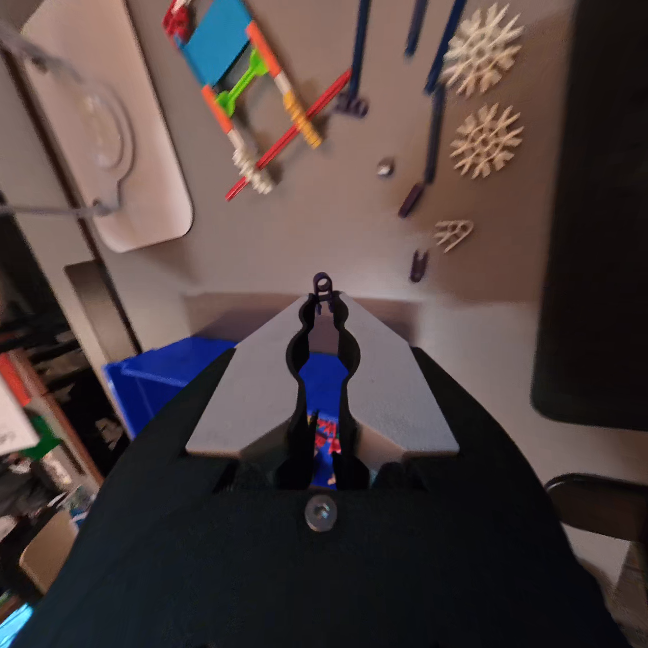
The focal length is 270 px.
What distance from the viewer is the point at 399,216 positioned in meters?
0.212

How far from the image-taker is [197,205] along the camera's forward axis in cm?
28.2

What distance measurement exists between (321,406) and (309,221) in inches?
6.24

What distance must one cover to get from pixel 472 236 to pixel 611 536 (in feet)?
0.956

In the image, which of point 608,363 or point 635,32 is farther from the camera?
point 608,363

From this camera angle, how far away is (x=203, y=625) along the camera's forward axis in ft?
0.124

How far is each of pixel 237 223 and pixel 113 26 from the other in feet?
0.634

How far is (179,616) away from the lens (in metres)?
0.038

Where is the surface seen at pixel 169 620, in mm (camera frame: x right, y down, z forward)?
(-22, 41, 38)

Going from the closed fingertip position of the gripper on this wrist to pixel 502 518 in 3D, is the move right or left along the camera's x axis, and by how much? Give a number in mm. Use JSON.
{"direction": "right", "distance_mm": 34}

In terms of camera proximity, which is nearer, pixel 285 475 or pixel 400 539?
pixel 400 539

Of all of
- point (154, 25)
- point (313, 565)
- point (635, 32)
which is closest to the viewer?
point (313, 565)

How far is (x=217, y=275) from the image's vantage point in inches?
12.14

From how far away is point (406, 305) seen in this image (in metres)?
0.237

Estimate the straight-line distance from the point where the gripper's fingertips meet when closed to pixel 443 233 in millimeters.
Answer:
113

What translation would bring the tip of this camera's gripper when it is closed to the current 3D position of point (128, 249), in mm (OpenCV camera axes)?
(-248, -78, 193)

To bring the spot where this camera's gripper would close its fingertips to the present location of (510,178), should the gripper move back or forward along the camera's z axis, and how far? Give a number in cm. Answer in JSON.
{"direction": "forward", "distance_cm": 2.6}

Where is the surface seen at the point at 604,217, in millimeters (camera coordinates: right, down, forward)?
(159, -60, 154)

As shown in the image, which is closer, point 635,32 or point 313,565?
point 313,565

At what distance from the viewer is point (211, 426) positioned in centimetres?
6.9

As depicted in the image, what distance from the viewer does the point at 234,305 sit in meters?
0.316

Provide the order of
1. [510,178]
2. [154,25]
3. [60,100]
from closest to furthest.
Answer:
[510,178] → [154,25] → [60,100]

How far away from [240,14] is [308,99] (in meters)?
0.074

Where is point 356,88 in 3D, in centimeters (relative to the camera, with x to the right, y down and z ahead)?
(2.3, -16.4, 19.0)

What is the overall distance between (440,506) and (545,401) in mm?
221

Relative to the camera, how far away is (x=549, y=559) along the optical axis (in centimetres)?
4.7

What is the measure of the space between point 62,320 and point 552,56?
1563mm
